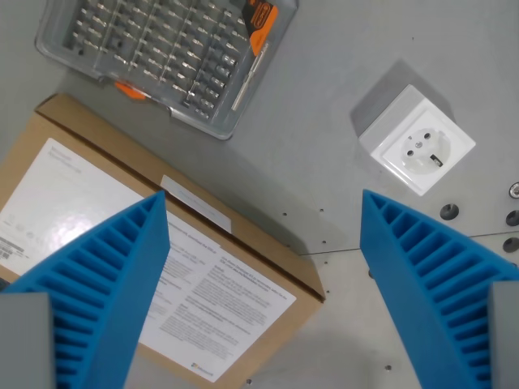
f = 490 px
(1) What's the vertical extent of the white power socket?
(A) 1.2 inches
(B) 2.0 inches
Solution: (B)
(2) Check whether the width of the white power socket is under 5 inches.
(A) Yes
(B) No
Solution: (A)
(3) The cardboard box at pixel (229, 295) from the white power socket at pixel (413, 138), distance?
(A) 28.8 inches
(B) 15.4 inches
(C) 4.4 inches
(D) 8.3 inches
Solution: (D)
